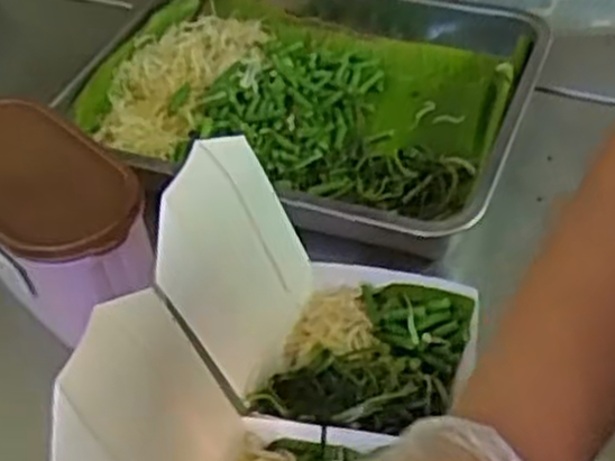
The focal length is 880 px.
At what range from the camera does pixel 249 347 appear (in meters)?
0.553

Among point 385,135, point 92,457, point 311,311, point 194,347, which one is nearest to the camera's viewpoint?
point 92,457

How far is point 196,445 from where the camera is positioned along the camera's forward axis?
1.637 feet

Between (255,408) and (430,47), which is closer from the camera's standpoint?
(255,408)

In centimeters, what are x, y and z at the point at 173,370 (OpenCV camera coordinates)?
(-7.2, 7.6, 48.4)

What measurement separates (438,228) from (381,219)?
4.2 cm

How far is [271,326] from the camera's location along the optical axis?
579 millimetres

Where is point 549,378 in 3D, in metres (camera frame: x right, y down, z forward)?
(0.089, 0.055, 0.321)

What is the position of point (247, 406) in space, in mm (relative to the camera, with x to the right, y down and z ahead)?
(-36, 107, 541)

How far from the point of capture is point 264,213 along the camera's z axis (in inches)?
22.40

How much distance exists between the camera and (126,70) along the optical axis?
0.793 metres

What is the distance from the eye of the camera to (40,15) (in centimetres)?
97.0

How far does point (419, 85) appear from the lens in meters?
0.796

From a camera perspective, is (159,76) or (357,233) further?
(159,76)

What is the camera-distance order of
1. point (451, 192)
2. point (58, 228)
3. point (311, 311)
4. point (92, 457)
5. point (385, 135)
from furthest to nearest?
point (385, 135) > point (451, 192) > point (311, 311) > point (58, 228) > point (92, 457)

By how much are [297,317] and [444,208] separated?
15.9 cm

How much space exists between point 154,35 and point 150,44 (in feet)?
0.039

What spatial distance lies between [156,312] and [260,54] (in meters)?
0.435

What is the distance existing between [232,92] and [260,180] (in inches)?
9.58

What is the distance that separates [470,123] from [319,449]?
0.339 meters

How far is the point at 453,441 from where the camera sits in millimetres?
318

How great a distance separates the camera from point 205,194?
1.645 feet

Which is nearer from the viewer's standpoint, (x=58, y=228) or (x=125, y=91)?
(x=58, y=228)
